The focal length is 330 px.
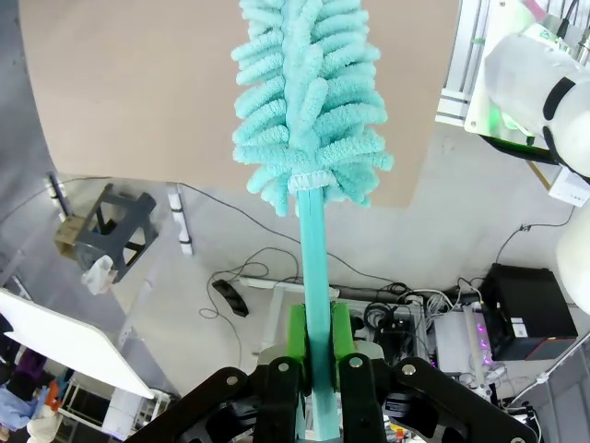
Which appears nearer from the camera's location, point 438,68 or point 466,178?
point 438,68

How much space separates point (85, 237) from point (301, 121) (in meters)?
1.690

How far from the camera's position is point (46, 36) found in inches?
12.79

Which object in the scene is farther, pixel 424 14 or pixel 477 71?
pixel 477 71

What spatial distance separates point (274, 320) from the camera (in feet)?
5.847

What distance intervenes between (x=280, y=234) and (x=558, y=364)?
3.161 metres

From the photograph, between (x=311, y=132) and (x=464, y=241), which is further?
(x=464, y=241)

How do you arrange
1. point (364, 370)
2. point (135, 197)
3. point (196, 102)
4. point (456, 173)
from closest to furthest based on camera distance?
point (364, 370) → point (196, 102) → point (456, 173) → point (135, 197)

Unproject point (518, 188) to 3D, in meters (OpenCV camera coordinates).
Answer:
(1.020, -0.180, 1.319)

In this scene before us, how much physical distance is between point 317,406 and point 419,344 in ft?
5.633

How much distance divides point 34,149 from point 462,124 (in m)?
2.169

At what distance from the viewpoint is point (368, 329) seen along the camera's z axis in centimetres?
169.2

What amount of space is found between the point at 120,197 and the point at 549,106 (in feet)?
6.055

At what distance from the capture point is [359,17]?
116 mm

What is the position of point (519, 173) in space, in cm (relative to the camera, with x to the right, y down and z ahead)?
(99.1, -24.4, 126.7)

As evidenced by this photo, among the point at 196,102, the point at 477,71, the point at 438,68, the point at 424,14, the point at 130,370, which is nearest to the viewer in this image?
the point at 424,14

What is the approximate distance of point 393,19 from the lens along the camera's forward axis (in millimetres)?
298

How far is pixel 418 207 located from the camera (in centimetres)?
146.8

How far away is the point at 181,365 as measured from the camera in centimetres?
307.3

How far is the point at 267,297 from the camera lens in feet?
6.723

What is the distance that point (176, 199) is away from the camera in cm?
161.8

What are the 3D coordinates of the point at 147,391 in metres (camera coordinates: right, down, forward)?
(-0.658, 0.711, 1.228)

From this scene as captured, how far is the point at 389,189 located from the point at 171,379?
152.35 inches
